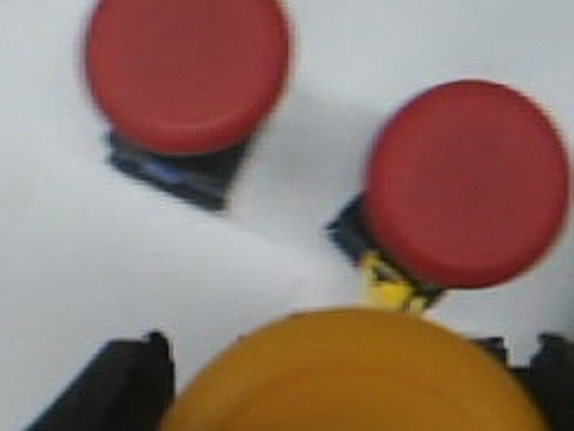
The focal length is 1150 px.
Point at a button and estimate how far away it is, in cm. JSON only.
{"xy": [188, 38], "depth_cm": 20.8}
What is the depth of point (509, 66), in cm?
28.9
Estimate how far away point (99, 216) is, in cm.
27.5
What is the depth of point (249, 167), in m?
0.280
